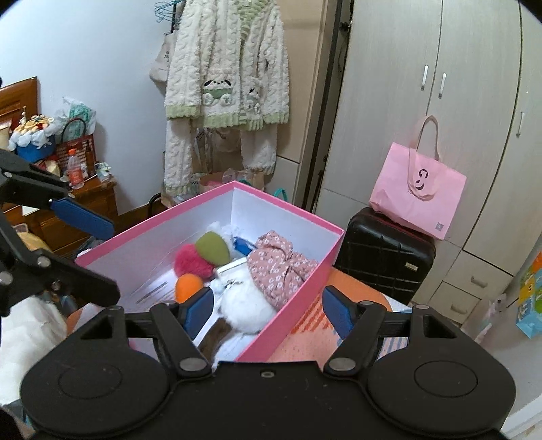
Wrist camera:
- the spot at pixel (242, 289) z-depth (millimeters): 294
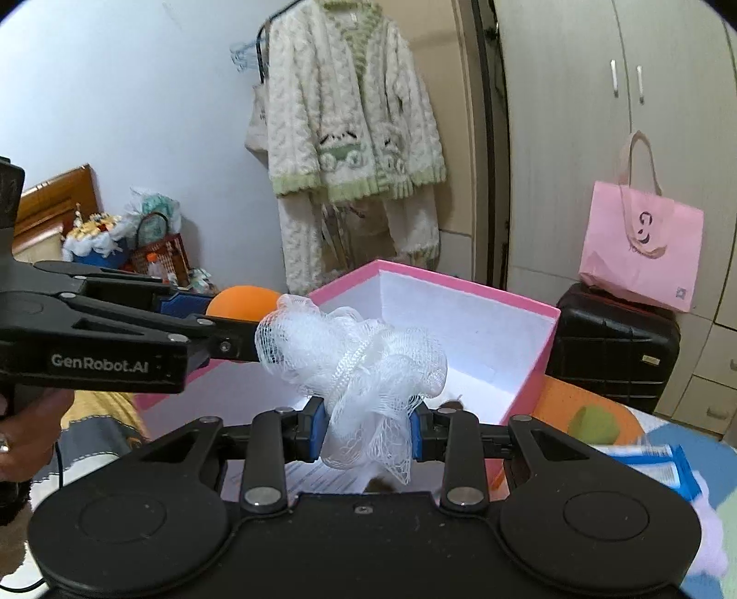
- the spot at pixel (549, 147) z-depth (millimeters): 741
